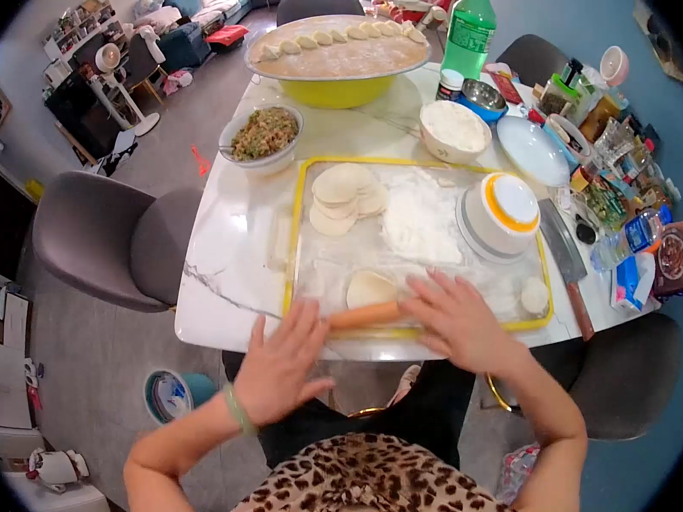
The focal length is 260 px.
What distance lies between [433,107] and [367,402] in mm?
1076

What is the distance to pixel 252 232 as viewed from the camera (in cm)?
41.2

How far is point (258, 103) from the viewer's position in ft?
1.808

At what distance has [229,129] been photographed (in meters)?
0.418

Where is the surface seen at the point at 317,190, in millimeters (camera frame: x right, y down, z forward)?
(-38, -104, 409)

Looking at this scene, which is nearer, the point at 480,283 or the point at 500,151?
the point at 480,283

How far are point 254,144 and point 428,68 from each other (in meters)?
0.505

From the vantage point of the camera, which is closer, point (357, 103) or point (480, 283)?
point (480, 283)

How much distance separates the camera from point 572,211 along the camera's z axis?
0.406 metres

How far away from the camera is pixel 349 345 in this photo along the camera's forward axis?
34.2cm

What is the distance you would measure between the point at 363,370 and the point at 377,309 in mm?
812

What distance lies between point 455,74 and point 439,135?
196mm

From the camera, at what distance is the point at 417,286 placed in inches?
12.82

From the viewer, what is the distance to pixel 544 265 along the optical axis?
0.356 m

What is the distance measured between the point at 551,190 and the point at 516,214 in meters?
0.254

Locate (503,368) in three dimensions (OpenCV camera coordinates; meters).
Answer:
(0.203, 0.140, 0.259)

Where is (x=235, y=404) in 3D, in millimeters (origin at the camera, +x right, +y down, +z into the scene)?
(-119, 168, 244)

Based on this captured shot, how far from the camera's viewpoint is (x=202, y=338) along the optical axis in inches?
14.28

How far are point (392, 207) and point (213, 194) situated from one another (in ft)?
1.072

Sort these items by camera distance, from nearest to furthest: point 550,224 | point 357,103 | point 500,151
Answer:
point 550,224
point 500,151
point 357,103

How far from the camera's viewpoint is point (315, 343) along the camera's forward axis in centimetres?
30.0

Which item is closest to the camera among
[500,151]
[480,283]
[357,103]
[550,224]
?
[480,283]
